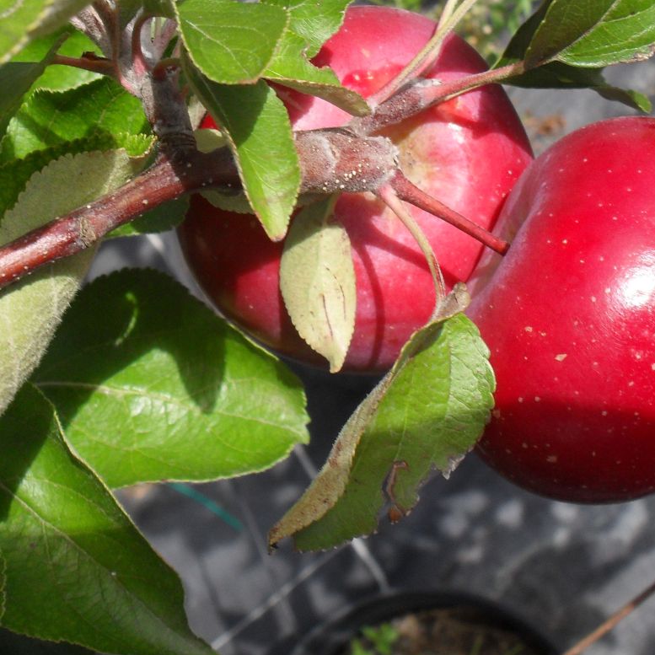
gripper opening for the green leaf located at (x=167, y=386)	0.041 m
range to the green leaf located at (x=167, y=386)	0.281 m
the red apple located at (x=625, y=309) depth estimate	0.242 m
